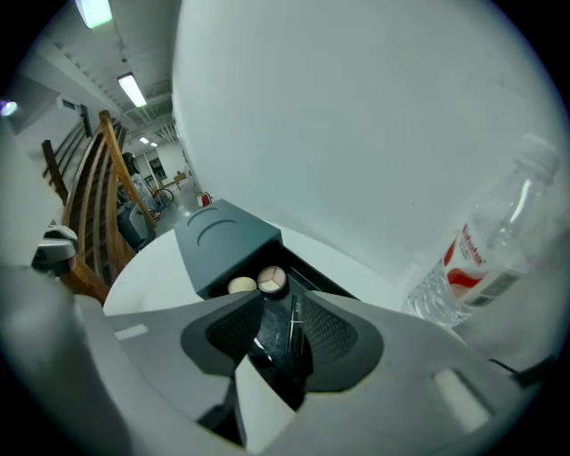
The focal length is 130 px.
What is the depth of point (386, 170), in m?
0.12
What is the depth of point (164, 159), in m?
3.25
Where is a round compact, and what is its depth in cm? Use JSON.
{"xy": [272, 281], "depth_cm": 19.8}
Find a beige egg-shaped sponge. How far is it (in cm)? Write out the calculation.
Location: (242, 285)
Edge pixels: (228, 286), (256, 283)
Apparent size = sqrt((256 - 228)^2 + (286 - 283)^2) = 28 px
True size: about 3.9 cm
Depth = focal length * true size / apparent size = 130 * 3.9 / 28 = 18.1 cm
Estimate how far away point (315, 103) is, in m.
0.14
